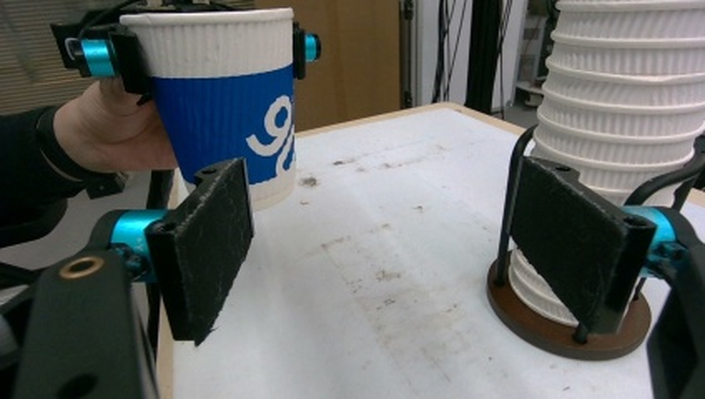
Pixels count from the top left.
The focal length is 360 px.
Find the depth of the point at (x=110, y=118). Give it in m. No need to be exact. 0.24 meters
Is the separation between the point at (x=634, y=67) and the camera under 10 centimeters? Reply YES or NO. NO
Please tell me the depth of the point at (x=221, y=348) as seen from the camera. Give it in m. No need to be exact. 0.26 meters
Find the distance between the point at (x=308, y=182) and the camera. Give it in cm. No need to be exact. 49 centimeters
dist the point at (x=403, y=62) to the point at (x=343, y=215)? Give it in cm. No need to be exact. 195 centimeters
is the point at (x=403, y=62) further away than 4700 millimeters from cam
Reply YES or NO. NO
